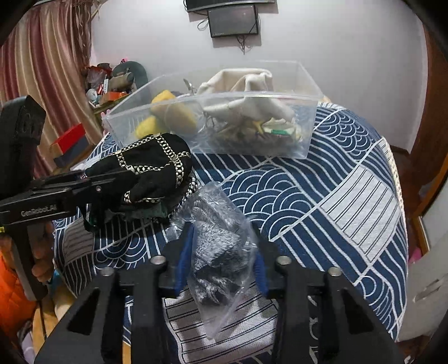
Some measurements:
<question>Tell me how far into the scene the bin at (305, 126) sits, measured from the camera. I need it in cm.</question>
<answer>Somewhere near 13cm.</answer>
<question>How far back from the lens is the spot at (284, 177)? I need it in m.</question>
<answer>It's 0.16m away.</answer>
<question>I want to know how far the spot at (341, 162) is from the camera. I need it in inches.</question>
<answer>The spot at (341, 162) sits about 6in away.</answer>
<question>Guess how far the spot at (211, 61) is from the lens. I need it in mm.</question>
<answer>It's about 1262mm away.</answer>
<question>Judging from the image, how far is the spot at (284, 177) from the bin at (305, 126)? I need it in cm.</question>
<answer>Looks like 5cm.</answer>
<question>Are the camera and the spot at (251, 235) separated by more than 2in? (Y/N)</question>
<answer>Y.</answer>
